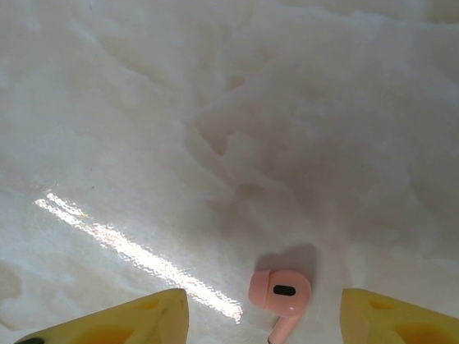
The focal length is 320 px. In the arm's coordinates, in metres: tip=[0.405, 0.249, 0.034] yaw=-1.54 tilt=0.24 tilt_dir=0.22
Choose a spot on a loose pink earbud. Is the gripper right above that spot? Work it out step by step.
Loose pink earbud: at (281, 292)
Where the gripper would land: (266, 278)
Error right in the image ≈ 0.005 m
Error up in the image ≈ -0.003 m
Image right, in the arm's axes = (cos(yaw), sin(yaw)) = (cos(-1.54), sin(-1.54)) = (0.031, -1.000)
Image up, in the arm's axes = (-sin(yaw), cos(yaw)) = (1.000, 0.031)
Move = error right * image right + error up * image up = 0.005 * (0.031, -1.000) + (-0.003) * (1.000, 0.031) = (-0.003, -0.005) m
Target = tip + move = (0.405, 0.249) + (-0.003, -0.005) = (0.402, 0.244) m
Distance to move = sqrt((-0.003)^2 + (-0.005)^2) = 0.006 m
Lined up (within 0.02 m)? 0.006 < 0.02, so yes
